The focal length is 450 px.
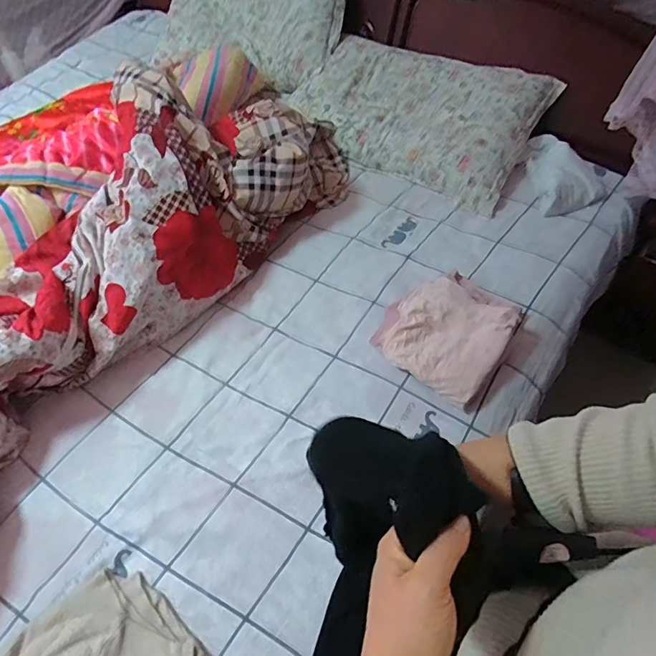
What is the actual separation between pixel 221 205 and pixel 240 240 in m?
0.091

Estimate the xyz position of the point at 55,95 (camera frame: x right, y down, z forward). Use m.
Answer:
(-0.920, -0.784, 1.504)

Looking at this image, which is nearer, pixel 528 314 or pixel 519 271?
pixel 528 314

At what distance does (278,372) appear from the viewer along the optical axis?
2.986 ft

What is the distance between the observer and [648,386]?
4.850ft

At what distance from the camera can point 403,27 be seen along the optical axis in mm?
1348

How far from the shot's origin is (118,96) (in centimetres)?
94.6

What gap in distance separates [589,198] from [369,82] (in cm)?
69.6

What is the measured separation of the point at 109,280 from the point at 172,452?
34.5cm

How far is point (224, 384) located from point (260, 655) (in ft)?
1.479

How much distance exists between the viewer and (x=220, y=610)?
67.8 centimetres

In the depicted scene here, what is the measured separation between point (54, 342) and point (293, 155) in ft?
2.001

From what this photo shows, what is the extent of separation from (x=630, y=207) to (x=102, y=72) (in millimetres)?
1714

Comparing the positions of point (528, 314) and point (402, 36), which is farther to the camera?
point (402, 36)

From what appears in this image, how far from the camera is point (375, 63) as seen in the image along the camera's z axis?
132.4cm

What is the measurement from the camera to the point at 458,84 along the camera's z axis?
125.1 centimetres

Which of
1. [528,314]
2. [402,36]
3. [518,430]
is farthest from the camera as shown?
[402,36]

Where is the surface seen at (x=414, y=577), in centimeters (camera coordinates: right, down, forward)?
(5.2, 15.0, 26.8)

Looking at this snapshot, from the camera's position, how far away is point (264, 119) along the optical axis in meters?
1.043

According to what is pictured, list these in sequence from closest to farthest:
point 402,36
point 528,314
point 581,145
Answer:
point 528,314
point 581,145
point 402,36

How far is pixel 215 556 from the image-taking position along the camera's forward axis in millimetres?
719

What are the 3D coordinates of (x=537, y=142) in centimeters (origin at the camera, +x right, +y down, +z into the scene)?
(58.8, -51.9, 125.0)

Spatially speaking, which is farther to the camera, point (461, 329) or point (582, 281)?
point (582, 281)
